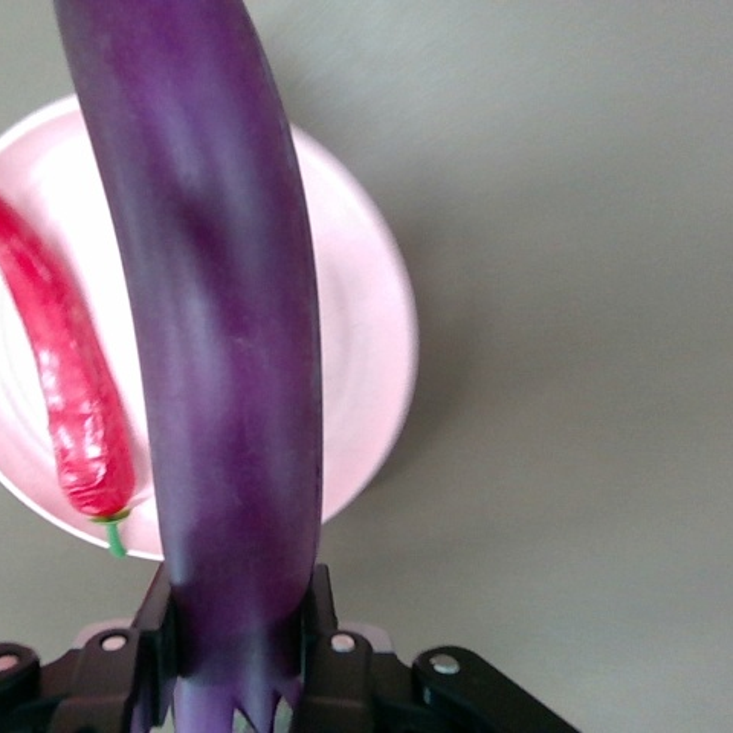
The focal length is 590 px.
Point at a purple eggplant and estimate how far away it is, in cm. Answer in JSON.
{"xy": [177, 95], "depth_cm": 9.6}
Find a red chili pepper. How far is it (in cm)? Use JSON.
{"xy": [86, 416], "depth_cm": 24.5}
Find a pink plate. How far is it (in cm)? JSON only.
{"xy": [41, 164], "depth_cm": 22.8}
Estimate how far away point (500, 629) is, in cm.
30.2
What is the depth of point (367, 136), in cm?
22.9
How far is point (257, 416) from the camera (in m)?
0.113
